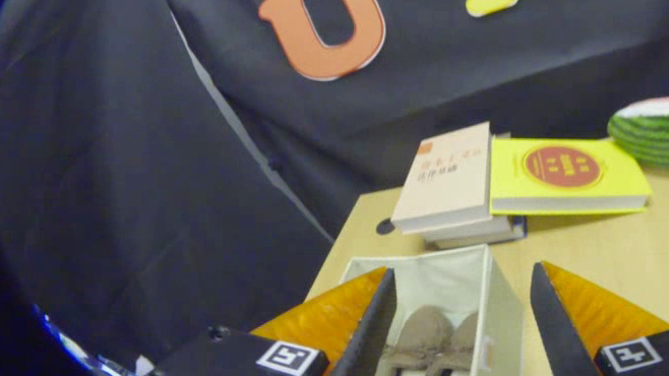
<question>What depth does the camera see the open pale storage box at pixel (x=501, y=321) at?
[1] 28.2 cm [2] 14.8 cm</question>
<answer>1</answer>
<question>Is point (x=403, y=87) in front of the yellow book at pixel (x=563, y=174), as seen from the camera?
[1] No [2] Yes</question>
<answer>1</answer>
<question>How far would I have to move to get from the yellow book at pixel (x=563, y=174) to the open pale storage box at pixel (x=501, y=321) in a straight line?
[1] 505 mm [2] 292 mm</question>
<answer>2</answer>
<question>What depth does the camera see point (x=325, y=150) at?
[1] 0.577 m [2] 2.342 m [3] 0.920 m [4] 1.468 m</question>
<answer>3</answer>
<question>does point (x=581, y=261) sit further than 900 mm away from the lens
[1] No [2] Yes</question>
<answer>1</answer>
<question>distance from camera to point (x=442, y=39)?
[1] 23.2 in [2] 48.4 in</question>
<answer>1</answer>
